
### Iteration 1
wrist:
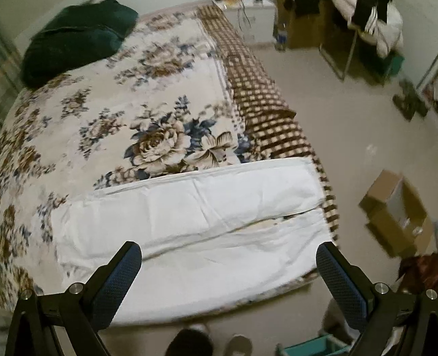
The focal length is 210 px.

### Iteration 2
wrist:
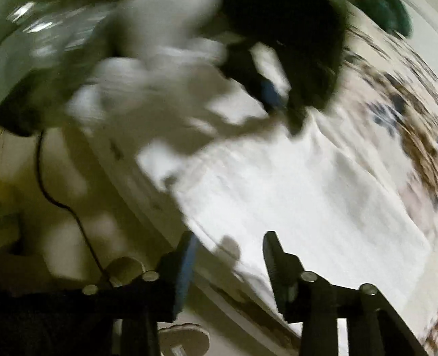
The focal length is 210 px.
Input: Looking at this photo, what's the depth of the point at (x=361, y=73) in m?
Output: 0.366 m
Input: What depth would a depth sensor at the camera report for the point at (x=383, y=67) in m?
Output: 0.430 m
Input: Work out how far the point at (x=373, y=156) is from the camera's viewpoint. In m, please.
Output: 0.273 m
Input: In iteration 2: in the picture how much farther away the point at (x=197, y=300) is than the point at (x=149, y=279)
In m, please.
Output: 0.347 m
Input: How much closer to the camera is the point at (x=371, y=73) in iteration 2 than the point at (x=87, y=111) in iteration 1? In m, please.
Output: 0.292 m
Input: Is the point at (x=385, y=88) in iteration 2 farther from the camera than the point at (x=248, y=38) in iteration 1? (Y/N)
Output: N
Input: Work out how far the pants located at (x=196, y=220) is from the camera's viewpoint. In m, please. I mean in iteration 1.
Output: 0.471 m
